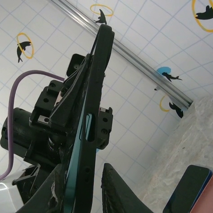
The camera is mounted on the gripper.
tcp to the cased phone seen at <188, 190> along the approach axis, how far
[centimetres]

21.5 centimetres.

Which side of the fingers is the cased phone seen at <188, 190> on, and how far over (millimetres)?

Right: 246 millimetres.

